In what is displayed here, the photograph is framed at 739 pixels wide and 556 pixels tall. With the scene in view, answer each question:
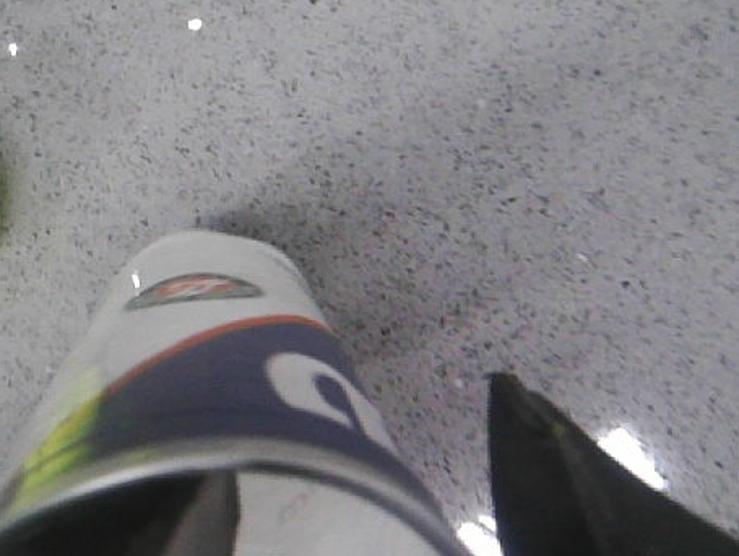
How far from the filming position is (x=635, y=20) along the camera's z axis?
0.311 m

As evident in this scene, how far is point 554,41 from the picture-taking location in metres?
0.311

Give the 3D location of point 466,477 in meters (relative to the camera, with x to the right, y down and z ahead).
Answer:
(0.035, 0.071, 0.289)

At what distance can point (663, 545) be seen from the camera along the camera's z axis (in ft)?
0.254

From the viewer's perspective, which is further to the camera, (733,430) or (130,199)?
(130,199)

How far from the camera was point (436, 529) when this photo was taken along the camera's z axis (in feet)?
0.393

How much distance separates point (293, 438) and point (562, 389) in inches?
7.83

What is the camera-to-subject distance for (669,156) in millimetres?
302

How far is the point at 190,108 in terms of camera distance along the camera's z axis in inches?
12.39

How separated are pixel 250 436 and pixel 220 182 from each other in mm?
216

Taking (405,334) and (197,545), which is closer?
(197,545)

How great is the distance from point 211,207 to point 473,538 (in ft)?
0.513

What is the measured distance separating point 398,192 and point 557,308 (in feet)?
0.242

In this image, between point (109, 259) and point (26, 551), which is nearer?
point (26, 551)

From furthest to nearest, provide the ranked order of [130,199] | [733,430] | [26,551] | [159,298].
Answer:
[130,199]
[733,430]
[159,298]
[26,551]

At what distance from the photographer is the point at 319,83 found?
314 millimetres

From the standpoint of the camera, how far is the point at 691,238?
29.7 centimetres

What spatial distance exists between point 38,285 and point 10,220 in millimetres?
29

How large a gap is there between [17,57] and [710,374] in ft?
0.966

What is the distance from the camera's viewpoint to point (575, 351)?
293 millimetres

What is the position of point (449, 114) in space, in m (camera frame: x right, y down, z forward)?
(0.031, -0.063, 0.309)

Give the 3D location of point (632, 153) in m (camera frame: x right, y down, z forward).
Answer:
(0.099, -0.047, 0.303)

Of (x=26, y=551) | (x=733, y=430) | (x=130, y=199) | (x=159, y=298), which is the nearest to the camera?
(x=26, y=551)
